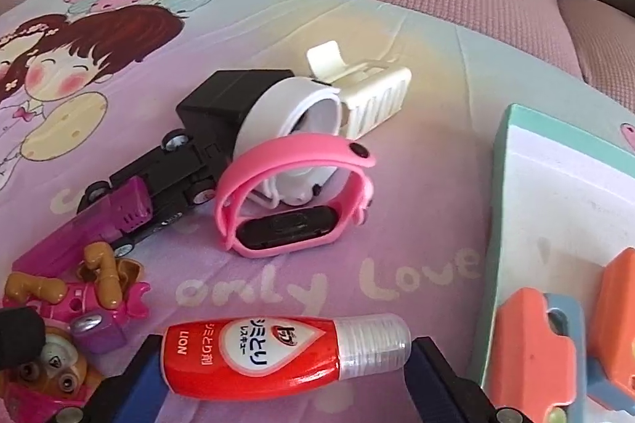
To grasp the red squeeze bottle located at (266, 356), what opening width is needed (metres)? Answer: Around 0.022 metres, I'd say.
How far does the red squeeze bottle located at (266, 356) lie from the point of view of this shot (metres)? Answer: 0.102 metres.
